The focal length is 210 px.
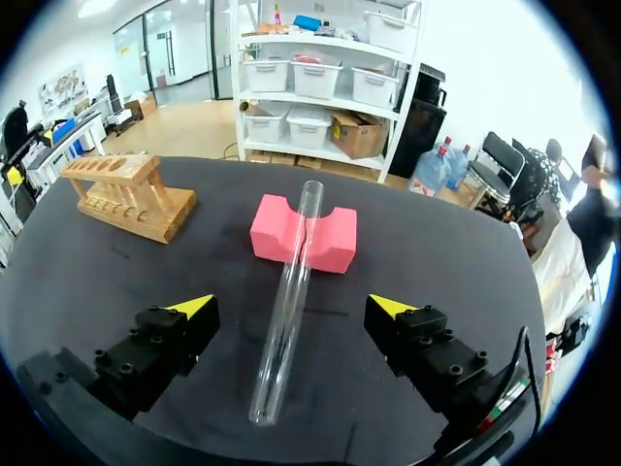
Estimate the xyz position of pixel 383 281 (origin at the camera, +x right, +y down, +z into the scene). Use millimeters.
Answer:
(79, 51, 173)

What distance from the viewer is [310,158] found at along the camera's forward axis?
1.570 m

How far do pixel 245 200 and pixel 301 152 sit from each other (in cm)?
135.1

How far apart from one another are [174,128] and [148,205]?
108.51 inches

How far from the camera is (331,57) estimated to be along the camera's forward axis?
874mm

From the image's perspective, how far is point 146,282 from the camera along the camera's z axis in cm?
15.0

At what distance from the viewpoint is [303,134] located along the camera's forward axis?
4.433ft

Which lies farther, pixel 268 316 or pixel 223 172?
pixel 223 172

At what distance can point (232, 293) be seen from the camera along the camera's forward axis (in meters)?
0.157

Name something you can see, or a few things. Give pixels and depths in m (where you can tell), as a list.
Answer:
- pink foam block (330,238): 0.153 m
- clear test tube (288,285)

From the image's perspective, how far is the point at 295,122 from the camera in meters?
1.282

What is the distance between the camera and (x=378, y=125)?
1237 millimetres

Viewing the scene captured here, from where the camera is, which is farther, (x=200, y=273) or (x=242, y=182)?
(x=242, y=182)

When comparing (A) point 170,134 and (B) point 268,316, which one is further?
(A) point 170,134

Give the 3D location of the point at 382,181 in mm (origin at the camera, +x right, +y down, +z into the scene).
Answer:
(671, -357, 1504)

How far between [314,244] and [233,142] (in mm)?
1975

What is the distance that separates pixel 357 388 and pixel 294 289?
0.097 metres

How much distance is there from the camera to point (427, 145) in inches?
50.96
